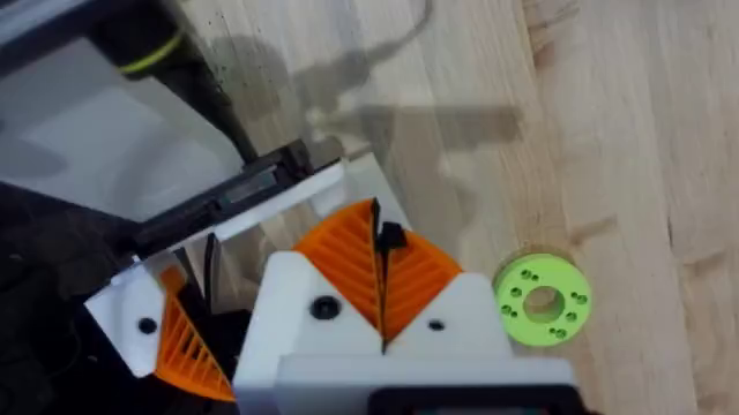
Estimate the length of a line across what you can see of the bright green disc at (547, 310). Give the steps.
Actual size ≈ 8.8 cm
Edges: (531, 255), (557, 342)
Size in the image = √((557 - 531)² + (342 - 255)²) = 91 px
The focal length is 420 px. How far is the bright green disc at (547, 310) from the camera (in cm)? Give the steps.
Distance from the camera = focal length × actual size / size in the image = 420 × 8.8 / 91 = 40.6 cm
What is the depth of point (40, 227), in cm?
124.7
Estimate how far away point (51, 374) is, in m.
1.114
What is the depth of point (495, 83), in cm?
36.9
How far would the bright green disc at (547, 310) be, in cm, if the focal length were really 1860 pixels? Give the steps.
Distance from the camera = focal length × actual size / size in the image = 1860 × 8.8 / 91 = 179.9 cm
